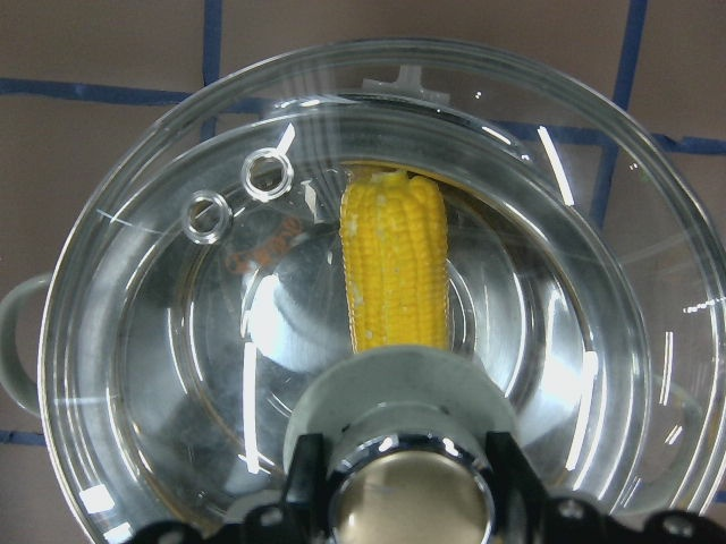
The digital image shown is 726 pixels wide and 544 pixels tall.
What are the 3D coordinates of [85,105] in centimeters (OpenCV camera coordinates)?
(-16.8, -10.0, 31.6)

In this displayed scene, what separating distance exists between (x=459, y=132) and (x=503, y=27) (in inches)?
5.84

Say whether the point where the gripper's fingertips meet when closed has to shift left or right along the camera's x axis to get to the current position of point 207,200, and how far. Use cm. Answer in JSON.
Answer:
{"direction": "left", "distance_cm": 6.8}

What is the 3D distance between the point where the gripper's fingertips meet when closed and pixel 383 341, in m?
0.091

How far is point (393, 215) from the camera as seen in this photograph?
23.1 cm

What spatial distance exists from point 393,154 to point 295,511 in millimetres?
130

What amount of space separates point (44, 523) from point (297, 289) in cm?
29.2

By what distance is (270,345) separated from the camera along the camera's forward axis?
28.2cm

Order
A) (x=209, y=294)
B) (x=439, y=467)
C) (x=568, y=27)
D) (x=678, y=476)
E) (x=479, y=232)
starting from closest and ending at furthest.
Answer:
(x=439, y=467)
(x=678, y=476)
(x=209, y=294)
(x=479, y=232)
(x=568, y=27)

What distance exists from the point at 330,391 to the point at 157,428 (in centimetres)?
10.8

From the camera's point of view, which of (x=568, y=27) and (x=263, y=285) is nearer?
(x=263, y=285)

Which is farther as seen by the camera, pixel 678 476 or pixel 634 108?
pixel 634 108

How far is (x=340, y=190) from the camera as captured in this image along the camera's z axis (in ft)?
0.815

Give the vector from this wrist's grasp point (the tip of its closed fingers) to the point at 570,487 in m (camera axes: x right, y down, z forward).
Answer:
(0.077, 0.036, 0.068)

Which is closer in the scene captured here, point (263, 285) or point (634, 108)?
point (263, 285)

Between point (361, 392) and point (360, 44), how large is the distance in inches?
4.66

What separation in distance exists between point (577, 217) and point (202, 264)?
16.2cm

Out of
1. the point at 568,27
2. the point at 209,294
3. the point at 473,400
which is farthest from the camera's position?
the point at 568,27

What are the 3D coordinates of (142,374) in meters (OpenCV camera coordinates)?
(-0.090, 0.042, 0.213)

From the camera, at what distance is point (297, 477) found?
129 millimetres

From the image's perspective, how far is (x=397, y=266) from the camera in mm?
237

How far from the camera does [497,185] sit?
203 mm

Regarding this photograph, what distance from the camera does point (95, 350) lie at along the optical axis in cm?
18.9

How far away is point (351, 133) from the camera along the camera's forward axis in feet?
0.616

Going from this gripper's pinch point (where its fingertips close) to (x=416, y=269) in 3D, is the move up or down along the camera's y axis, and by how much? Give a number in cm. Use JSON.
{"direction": "up", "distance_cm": 5.9}

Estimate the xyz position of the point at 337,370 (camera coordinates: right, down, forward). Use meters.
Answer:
(-0.008, 0.028, 0.150)

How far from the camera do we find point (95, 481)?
0.626 ft
